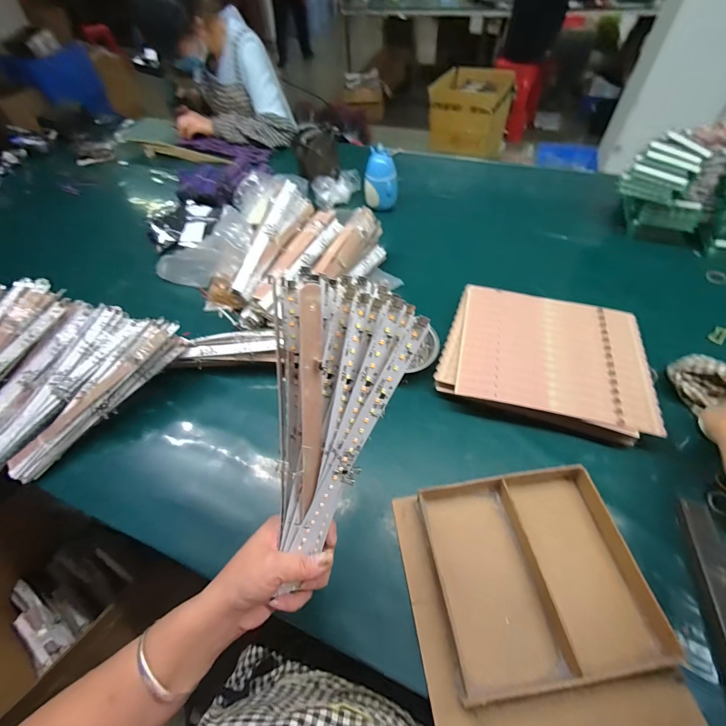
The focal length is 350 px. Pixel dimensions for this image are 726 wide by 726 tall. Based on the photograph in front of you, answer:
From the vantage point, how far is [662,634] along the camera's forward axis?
14.30 inches

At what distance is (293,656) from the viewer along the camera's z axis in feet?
1.510

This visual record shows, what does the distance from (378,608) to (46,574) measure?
99.3cm

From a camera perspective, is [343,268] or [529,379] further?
[343,268]

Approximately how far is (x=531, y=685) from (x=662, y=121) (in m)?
2.374

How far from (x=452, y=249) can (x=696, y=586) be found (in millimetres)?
714

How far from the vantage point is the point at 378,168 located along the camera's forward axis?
0.866 m

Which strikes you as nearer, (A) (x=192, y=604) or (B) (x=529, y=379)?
(A) (x=192, y=604)

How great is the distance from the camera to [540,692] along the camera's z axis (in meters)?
0.339

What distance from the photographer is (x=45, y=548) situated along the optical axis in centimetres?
87.8

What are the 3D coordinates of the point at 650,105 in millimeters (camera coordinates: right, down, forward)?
(1380, -1236, 1684)

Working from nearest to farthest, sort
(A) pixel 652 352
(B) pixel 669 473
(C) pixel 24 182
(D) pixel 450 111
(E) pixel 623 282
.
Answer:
(B) pixel 669 473 < (A) pixel 652 352 < (E) pixel 623 282 < (C) pixel 24 182 < (D) pixel 450 111

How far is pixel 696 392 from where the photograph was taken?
0.525 meters

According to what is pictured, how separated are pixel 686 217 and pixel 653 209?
67 millimetres

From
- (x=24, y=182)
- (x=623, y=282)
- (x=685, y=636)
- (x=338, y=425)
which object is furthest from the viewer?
(x=24, y=182)

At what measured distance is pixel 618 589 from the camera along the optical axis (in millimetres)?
407

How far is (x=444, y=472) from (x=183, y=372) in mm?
459

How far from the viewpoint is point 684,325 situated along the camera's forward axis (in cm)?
65.3

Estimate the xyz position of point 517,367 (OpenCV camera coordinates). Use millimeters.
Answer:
(244, 7, 552)

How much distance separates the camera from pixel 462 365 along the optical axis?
1.848 ft

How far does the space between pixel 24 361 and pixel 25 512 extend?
49.2 cm

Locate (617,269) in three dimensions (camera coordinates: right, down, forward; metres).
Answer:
(0.547, -0.201, 0.754)

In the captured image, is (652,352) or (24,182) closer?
(652,352)
